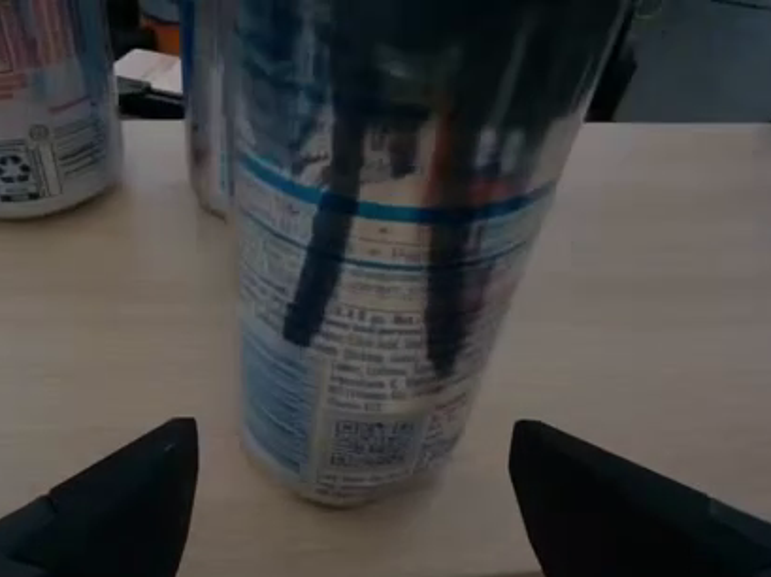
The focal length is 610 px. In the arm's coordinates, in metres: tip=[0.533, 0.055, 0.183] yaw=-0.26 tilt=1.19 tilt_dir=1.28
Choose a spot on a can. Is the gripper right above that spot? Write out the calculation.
Can: pixel (385, 283)
Going straight down, the gripper lands at: (360, 451)
Gap right in the image ~ -0.002 m
Gap up in the image ~ -0.001 m
Image right, in the arm's axes = (cos(yaw), sin(yaw)) = (cos(-0.26), sin(-0.26)) = (0.966, -0.257)
Image up, in the arm's axes = (-sin(yaw), cos(yaw)) = (0.257, 0.966)
Move = gap right * image right + gap up * image up = -0.002 * (0.966, -0.257) + (-0.001) * (0.257, 0.966) = (-0.002, 0.000) m
Goal = tip + move = (0.533, 0.055) + (-0.002, 0.000) = (0.531, 0.055) m
Length of the move = sqrt((-0.002)**2 + 0.000**2) = 0.002 m
Lined up (within 0.02 m)? 0.002 < 0.02, so yes
